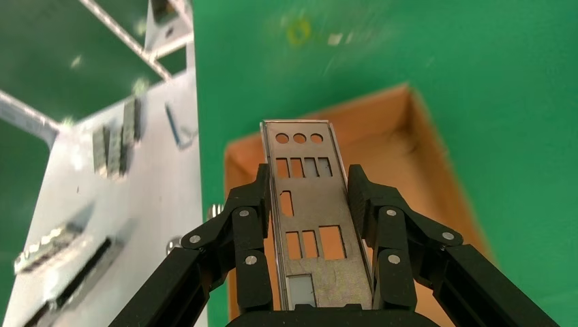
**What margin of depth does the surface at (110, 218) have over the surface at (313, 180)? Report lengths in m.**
0.355 m

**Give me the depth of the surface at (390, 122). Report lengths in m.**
0.276 m

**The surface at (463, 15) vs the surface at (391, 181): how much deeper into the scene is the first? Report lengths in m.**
0.042 m

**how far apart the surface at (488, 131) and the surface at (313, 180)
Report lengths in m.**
0.177 m

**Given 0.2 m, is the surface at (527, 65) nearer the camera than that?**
No

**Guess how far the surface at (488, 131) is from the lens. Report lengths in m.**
0.248 m

